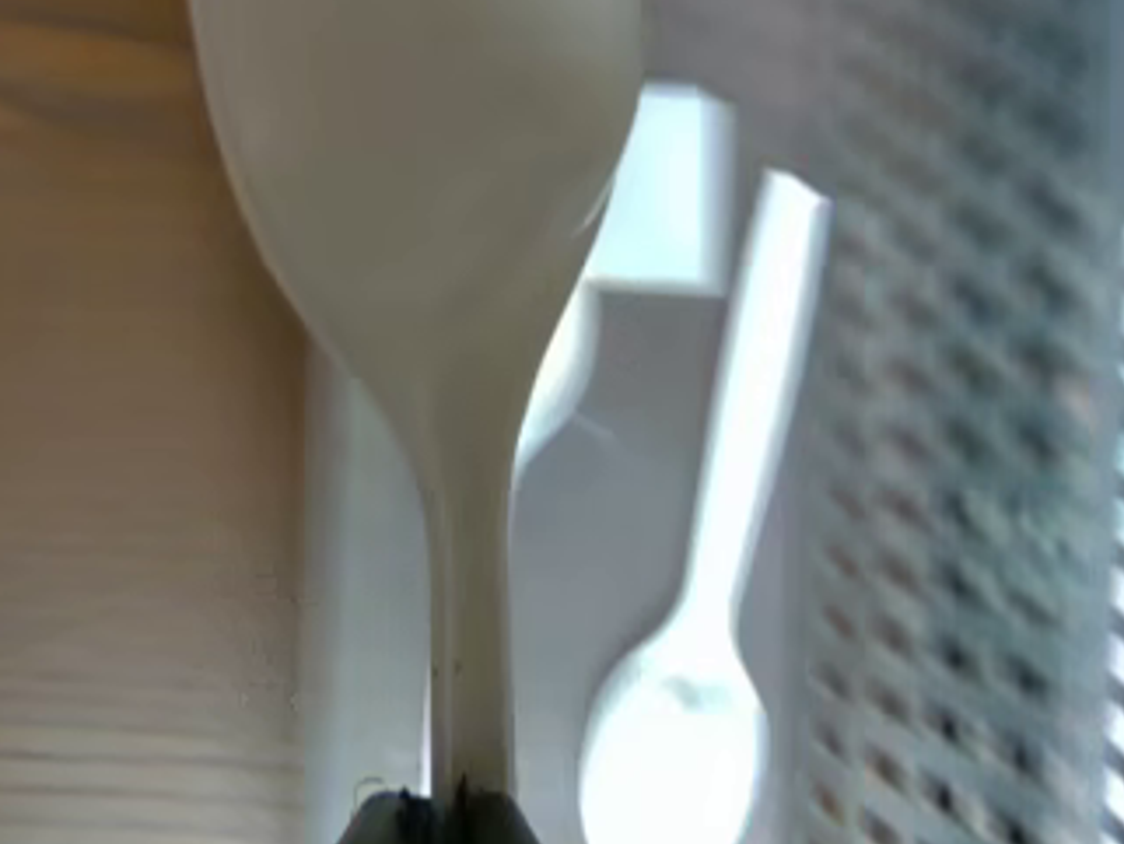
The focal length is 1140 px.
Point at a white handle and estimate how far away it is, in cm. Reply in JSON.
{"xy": [779, 288], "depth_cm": 26.2}
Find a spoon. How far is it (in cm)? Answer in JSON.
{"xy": [677, 726], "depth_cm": 26.2}
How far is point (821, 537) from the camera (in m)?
0.27
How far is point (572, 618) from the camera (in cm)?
25.8
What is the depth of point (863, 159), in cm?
26.4
